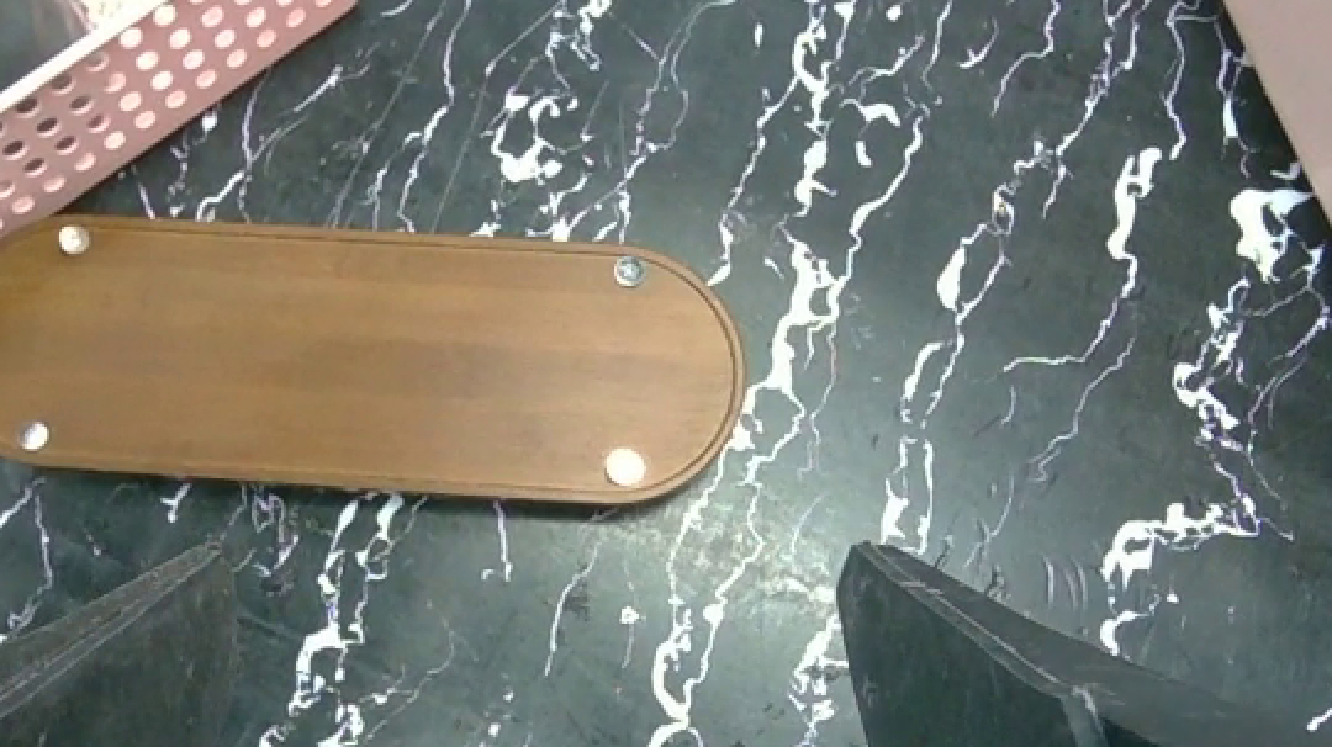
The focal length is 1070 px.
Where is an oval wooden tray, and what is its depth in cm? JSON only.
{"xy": [287, 356], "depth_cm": 40.6}
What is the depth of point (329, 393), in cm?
40.2
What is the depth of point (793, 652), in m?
0.405
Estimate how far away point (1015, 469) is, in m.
0.417
